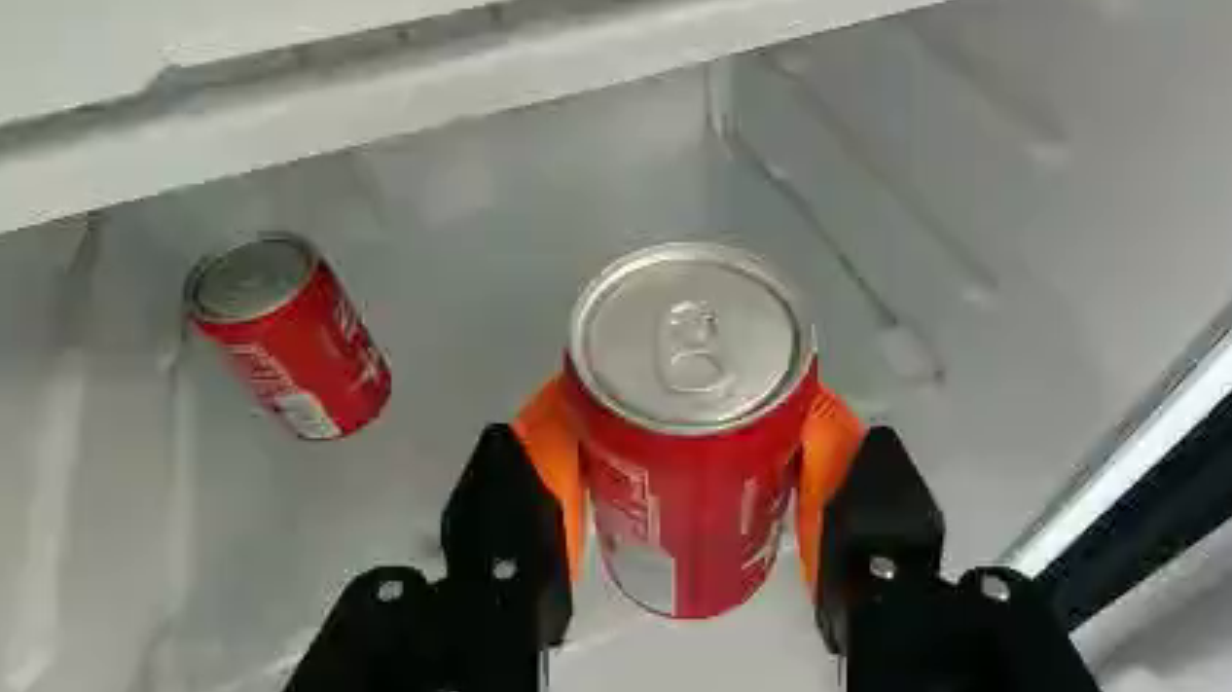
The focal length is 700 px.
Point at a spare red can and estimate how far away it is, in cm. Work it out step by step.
Pixel: (293, 343)
Edge pixels: (223, 252), (369, 419)
Size in pixels = sqrt((369 - 223)^2 + (419 - 252)^2) = 222 px
Physical size: about 10.5 cm
Distance from the camera = focal length * physical size / size in pixels = 700 * 10.5 / 222 = 33.1 cm
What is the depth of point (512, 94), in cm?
17.0
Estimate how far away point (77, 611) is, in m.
0.252
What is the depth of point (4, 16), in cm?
10.9
